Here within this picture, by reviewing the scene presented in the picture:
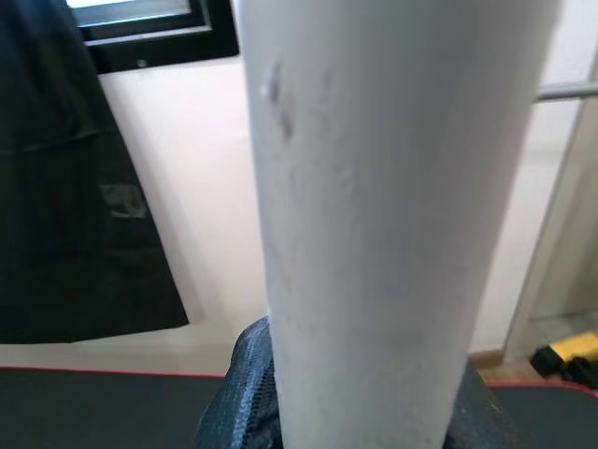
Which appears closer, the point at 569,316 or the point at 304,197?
the point at 304,197

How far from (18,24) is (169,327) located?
59.8 cm

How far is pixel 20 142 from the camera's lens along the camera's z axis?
571 mm

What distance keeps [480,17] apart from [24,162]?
71.1 centimetres

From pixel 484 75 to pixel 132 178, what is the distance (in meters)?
0.66

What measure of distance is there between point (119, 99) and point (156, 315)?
44.6 cm

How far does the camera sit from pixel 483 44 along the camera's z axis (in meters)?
0.04

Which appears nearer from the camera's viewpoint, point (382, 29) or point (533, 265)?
point (382, 29)

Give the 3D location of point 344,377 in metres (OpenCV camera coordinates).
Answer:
(0.007, 0.024, 0.059)

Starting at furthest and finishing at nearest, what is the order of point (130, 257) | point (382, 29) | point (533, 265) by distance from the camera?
point (533, 265) → point (130, 257) → point (382, 29)

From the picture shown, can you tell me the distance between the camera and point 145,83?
1.888 ft

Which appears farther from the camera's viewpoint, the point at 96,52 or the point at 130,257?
the point at 130,257

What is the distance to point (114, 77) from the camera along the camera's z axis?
56.0cm

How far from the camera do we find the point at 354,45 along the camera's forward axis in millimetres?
43

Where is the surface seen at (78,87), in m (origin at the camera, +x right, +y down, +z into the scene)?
(-0.312, -0.189, 0.536)

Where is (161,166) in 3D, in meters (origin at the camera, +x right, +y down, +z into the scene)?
(-0.239, -0.093, 0.657)

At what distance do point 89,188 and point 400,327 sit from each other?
67.7cm

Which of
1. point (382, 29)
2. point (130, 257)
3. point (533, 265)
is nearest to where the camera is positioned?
point (382, 29)

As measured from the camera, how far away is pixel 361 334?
5.7 cm

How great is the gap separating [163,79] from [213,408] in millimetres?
594

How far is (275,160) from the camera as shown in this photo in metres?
0.06

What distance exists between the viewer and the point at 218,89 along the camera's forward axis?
0.59m

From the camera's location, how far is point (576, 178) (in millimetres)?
742
